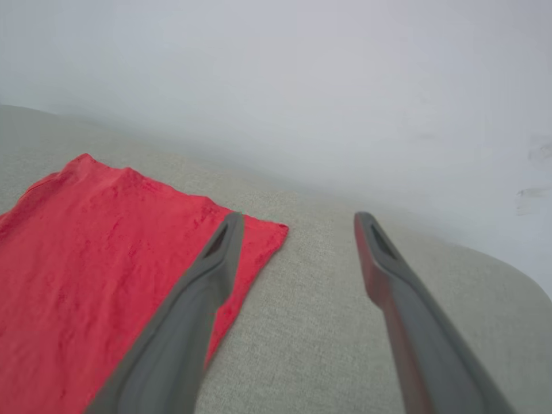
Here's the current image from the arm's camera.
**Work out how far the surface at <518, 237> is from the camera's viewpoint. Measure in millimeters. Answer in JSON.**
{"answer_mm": 499}

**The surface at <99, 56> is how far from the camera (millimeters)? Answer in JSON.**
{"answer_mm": 647}

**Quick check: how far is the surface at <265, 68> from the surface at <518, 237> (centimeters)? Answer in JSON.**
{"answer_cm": 57.6}

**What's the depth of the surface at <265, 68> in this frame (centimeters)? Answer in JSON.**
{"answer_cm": 50.6}

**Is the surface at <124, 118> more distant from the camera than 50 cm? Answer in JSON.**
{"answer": true}

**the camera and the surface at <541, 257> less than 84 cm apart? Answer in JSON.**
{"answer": true}

